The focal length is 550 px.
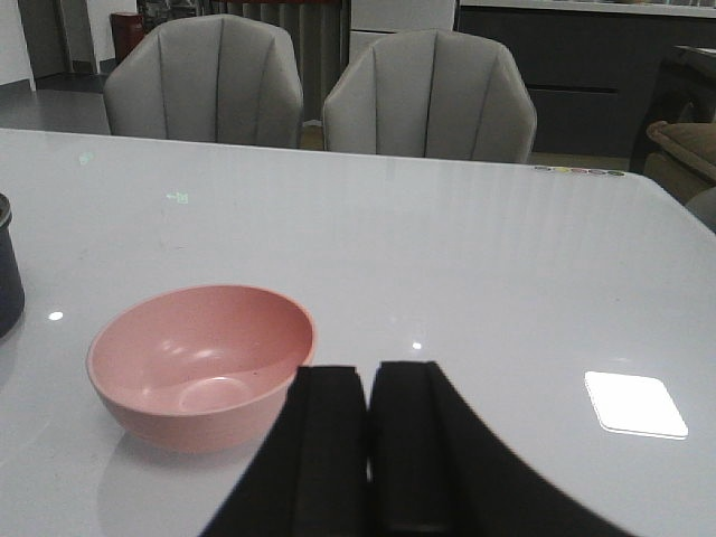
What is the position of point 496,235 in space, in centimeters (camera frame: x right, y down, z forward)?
(16.6, -2.4, 64.9)

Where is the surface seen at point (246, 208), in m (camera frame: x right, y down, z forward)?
(-0.135, -0.059, 0.690)

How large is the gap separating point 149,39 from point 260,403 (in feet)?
4.313

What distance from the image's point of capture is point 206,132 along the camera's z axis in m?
1.452

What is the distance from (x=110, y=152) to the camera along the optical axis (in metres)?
0.872

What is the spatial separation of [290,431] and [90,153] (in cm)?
89.6

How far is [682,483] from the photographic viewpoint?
332 millimetres

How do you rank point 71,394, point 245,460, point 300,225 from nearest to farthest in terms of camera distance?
point 245,460 < point 71,394 < point 300,225

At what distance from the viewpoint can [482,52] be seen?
130.3 cm

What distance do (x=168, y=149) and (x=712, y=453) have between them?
823mm

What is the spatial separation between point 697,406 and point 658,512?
0.115 metres

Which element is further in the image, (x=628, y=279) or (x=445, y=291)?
(x=628, y=279)

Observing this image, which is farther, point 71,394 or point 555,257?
point 555,257

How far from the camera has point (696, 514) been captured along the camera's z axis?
31.2 centimetres

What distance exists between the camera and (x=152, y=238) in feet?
1.974

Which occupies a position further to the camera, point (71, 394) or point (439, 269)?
point (439, 269)

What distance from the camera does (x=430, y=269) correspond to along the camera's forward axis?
1.855ft

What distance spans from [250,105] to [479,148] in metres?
0.579

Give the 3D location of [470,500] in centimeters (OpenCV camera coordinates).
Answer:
(1.5, 3.2, 7.2)

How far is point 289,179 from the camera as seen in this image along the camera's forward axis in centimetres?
79.9

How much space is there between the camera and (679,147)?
4.935 feet

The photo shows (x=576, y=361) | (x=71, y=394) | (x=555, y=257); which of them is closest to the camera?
(x=71, y=394)
